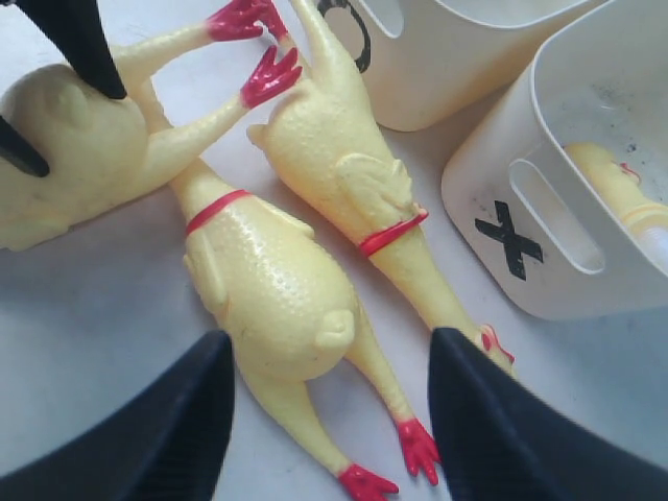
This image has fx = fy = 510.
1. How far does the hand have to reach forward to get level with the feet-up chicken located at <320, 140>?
22.4 centimetres
